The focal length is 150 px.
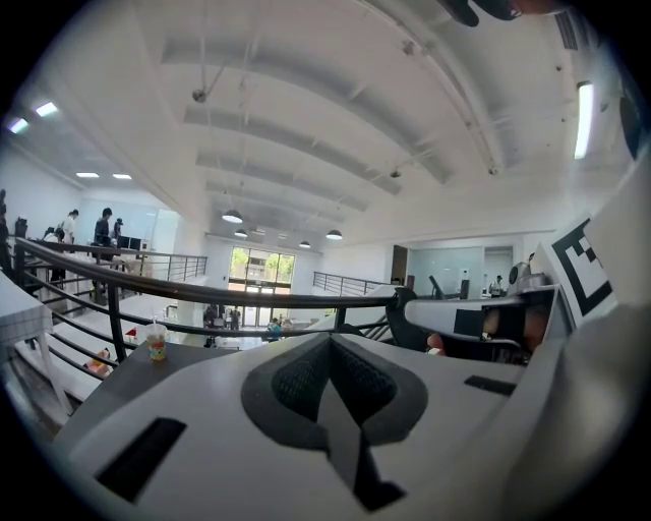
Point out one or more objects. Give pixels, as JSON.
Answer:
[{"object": "cup", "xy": [155, 344]}]

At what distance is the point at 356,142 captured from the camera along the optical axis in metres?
2.705

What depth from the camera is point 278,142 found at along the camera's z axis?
2627 millimetres

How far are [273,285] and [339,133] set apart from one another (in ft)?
20.528

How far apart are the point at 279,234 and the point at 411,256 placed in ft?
18.674

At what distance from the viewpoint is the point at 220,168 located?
10.822ft

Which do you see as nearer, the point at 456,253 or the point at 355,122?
the point at 355,122

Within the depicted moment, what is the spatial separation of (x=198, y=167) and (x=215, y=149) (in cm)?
102.4

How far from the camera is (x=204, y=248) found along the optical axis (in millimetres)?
5640

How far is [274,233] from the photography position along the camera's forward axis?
21.754 feet

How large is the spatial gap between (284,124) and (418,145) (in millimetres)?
2623

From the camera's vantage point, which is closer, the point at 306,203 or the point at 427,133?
the point at 427,133

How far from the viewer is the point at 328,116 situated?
2132mm

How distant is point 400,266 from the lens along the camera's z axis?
17.102 ft

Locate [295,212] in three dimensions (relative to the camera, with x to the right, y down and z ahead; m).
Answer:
(-1.279, -1.815, 5.843)

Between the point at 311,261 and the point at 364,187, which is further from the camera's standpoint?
the point at 311,261

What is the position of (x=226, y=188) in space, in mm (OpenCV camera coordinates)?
(-3372, -2310, 4321)

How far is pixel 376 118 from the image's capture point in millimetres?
1927
